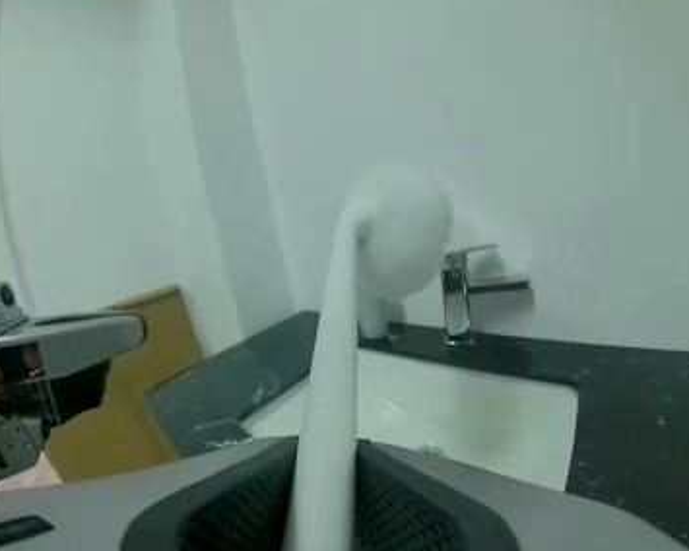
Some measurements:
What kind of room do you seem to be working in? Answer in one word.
Bathroom
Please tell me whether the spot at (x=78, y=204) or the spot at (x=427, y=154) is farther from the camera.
the spot at (x=78, y=204)
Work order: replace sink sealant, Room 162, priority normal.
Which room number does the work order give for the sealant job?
The work order gives Room 162.
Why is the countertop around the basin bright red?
The countertop around the basin isn't red; it's dark, almost black.
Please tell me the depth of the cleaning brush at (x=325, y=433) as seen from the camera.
about 3.8 inches
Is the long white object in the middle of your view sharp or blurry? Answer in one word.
Blurry
